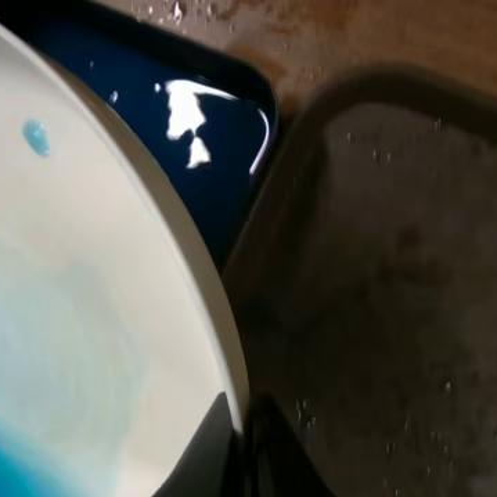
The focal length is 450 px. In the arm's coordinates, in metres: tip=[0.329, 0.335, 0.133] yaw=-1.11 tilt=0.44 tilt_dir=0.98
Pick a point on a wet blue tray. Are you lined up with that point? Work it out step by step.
Wet blue tray: at (191, 98)
Going straight down, the gripper lands at: (307, 303)
Error right in the image ≈ -0.062 m
Error up in the image ≈ 0.105 m
Image right, in the arm's axes = (cos(yaw), sin(yaw)) = (cos(-1.11), sin(-1.11)) = (0.445, -0.896)
Image up, in the arm's axes = (-sin(yaw), cos(yaw)) = (0.896, 0.445)
Move = error right · image right + error up · image up = -0.062 · (0.445, -0.896) + 0.105 · (0.896, 0.445) = (0.066, 0.102) m
Goal = tip + move = (0.329, 0.335) + (0.066, 0.102) = (0.395, 0.437) m
Length of the move = √(0.066² + 0.102²) = 0.121 m
Lined up (within 0.02 m)? 0.121 ≥ 0.02, so no
